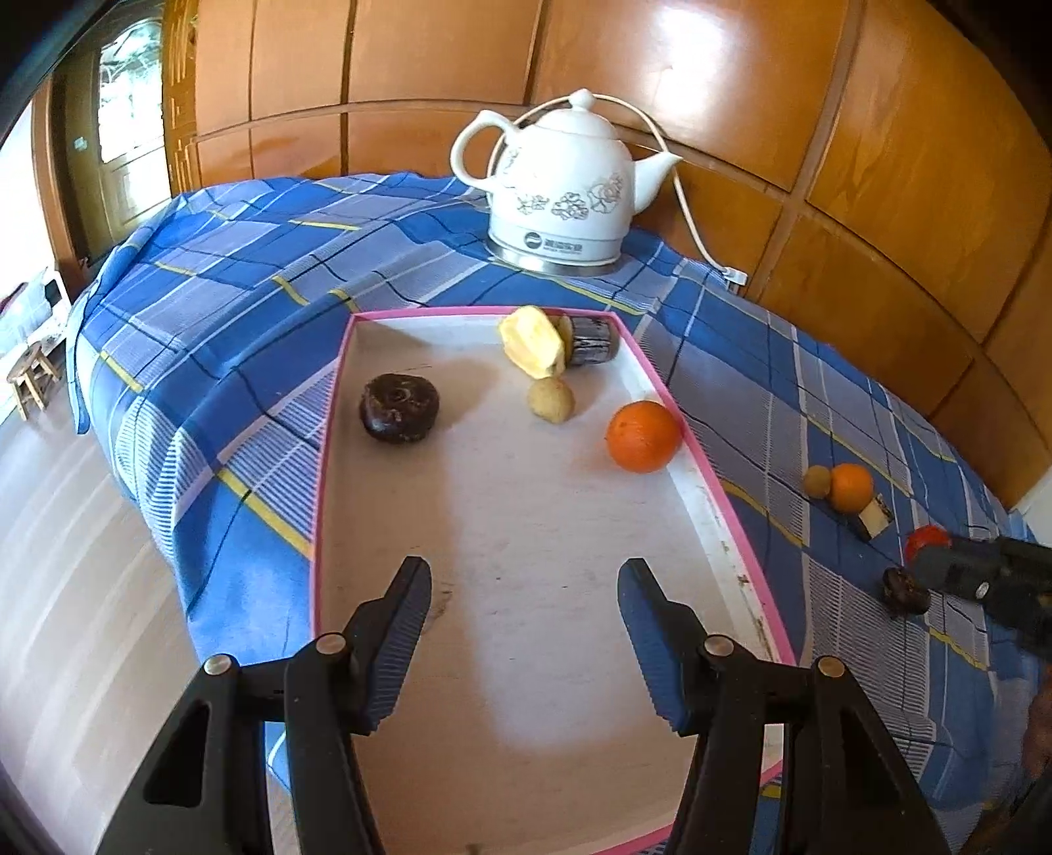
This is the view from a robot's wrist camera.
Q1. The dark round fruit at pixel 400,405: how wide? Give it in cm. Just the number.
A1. 4

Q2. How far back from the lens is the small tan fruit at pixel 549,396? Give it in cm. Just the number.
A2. 23

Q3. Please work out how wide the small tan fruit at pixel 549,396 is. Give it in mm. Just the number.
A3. 28

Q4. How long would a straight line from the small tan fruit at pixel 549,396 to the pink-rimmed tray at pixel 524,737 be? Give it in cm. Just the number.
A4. 17

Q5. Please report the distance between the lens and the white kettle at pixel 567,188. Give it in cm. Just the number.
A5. 31

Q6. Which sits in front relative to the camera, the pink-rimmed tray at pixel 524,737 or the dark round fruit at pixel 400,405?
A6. pink-rimmed tray

